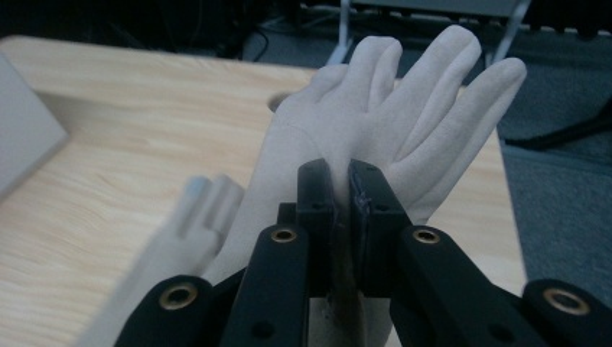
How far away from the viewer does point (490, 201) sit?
29.4 cm
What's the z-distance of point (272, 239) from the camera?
6.9 cm
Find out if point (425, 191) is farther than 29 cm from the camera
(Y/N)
N
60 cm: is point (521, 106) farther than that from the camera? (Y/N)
Y
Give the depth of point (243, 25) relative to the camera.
173.3 cm
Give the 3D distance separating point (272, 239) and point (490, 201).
29.0 cm
